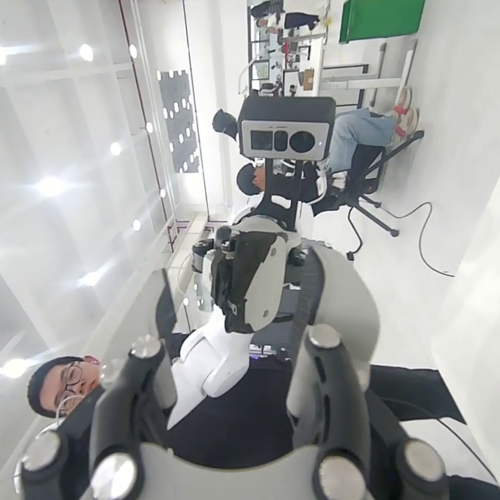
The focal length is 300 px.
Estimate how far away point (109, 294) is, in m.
5.672
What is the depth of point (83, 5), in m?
5.099
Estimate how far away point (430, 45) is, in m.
1.798
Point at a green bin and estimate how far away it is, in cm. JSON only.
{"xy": [387, 16], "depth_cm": 188.6}
